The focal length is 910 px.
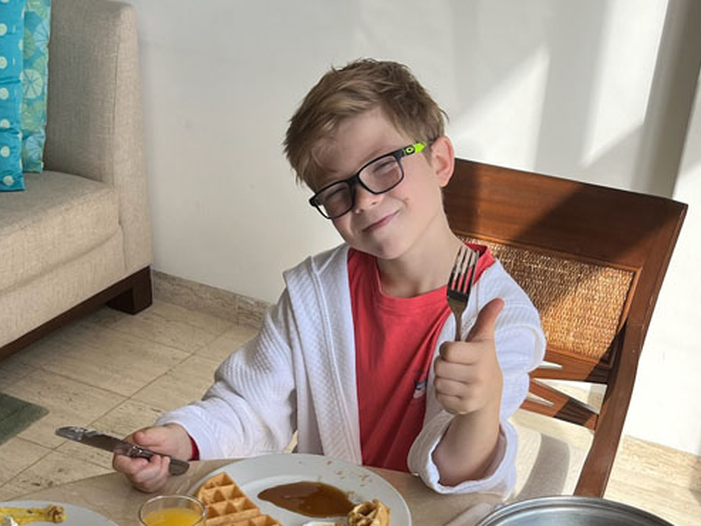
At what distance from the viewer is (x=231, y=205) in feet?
9.52

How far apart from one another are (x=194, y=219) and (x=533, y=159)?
1.19m

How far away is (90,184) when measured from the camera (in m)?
2.72

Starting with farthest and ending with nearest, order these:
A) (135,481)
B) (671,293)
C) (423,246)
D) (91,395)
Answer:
(91,395) → (671,293) → (423,246) → (135,481)

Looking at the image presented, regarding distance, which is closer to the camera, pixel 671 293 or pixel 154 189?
pixel 671 293

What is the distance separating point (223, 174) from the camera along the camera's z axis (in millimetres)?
2866

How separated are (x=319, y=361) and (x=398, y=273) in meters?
0.17

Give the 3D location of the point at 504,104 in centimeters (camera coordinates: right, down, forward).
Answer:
(40, -41, 235)

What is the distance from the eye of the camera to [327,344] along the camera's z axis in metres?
1.31

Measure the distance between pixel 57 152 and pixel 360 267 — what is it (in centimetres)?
173

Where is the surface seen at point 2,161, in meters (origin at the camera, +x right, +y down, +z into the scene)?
(-0.95, -0.28, 2.51)

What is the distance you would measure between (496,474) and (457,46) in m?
1.53

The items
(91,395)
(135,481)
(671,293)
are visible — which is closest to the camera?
(135,481)

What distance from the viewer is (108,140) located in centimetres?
273

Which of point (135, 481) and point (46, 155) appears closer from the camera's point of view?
point (135, 481)

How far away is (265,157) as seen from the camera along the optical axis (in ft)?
9.06

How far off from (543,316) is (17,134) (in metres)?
1.66

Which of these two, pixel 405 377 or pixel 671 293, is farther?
pixel 671 293

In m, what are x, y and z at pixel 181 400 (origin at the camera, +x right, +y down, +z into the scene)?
(-0.48, 0.39, 2.57)

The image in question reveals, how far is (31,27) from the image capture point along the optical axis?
2554mm

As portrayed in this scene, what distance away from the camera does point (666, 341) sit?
2.20m

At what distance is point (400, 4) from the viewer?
2.40m

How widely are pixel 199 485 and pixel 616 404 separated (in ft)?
1.93
